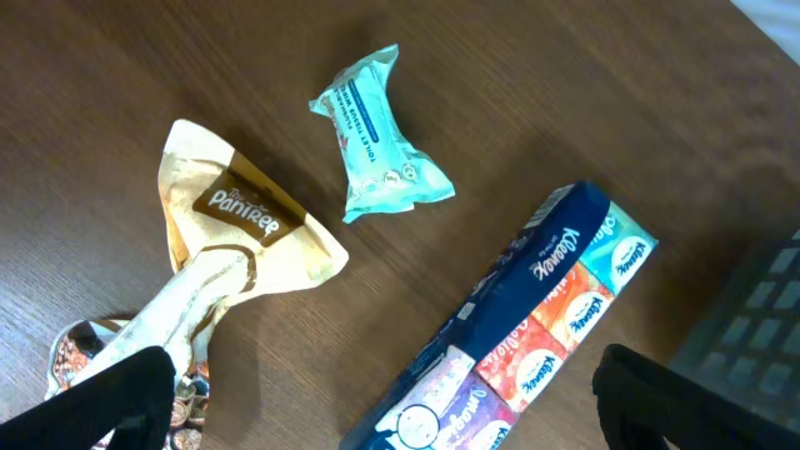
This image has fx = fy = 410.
Question: If I tell a helper to swap the snack pouch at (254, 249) with the multicolour tissue pack, in which direction would they carry the multicolour tissue pack across the image, left or right?
Answer: left

Question: From the camera's perspective, if the gripper moves sideways to knock the multicolour tissue pack aside, is the gripper side farthest from the multicolour tissue pack its right or left?
Answer: left

Question: When the teal packet at (395, 176) is spotted before the snack pouch during a straight side-to-side glance across the photo, toward which side, right or left, is the glance moving?
Answer: left

Question: If this photo were flipped upside down, would the teal packet at (395, 176) appear below the snack pouch?
Answer: yes

